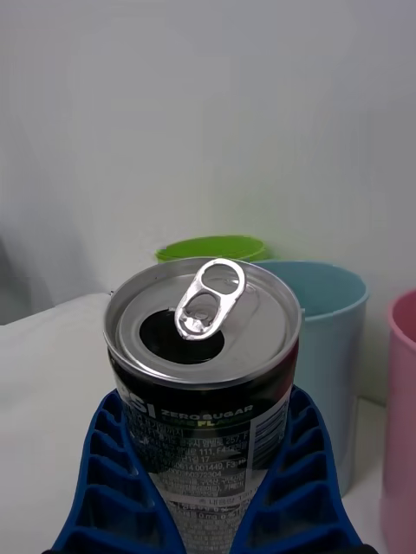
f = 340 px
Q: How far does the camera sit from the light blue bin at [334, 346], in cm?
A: 28.6 cm from the camera.
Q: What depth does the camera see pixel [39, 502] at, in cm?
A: Maybe 39.0 cm.
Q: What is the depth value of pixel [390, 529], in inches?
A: Its depth is about 11.6 in.
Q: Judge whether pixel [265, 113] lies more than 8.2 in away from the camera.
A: yes
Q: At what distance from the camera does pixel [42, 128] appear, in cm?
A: 98.4 cm, roughly.
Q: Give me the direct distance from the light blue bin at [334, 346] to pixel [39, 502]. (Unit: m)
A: The distance is about 0.377 m.
